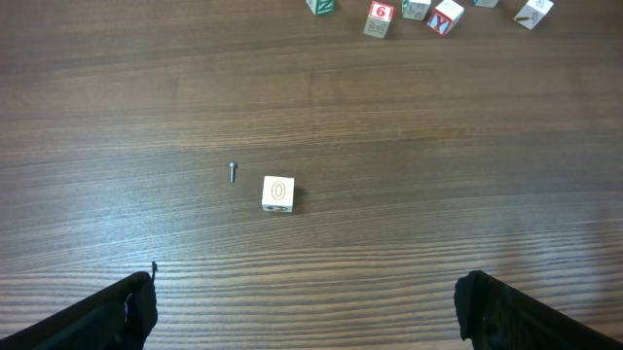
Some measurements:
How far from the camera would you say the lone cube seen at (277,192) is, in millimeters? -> 317
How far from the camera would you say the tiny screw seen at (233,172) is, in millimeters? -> 350
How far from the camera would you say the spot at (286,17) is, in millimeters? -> 437
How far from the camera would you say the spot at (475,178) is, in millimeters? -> 373
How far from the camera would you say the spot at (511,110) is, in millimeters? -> 411
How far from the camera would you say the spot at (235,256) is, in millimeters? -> 320
